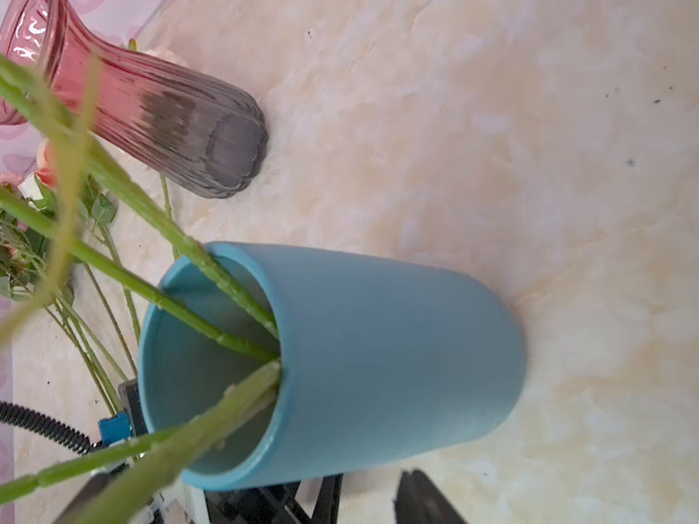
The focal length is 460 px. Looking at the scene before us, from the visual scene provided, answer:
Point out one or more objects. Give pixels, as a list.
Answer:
- pink glass vase (127, 99)
- teal vase (374, 351)

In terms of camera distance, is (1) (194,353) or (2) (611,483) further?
(2) (611,483)

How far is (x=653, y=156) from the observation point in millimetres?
284

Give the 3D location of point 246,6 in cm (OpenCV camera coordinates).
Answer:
(-11.1, -25.7, 46.5)

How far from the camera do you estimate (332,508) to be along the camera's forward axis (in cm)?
28.7

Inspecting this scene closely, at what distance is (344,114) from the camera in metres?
0.386

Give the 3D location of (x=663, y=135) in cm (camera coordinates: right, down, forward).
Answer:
(16.3, -6.5, 28.4)

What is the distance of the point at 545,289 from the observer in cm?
30.1

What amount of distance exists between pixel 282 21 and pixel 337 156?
158 mm

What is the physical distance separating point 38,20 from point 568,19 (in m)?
0.352

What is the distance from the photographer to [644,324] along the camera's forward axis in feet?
0.909

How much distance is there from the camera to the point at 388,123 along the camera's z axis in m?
0.364

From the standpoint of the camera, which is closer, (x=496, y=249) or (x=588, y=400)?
(x=588, y=400)

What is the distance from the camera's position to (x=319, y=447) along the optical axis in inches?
5.97

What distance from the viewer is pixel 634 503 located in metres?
0.270

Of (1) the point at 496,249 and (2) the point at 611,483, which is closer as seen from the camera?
(2) the point at 611,483

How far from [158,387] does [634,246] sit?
257 mm

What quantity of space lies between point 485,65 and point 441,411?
22.9cm
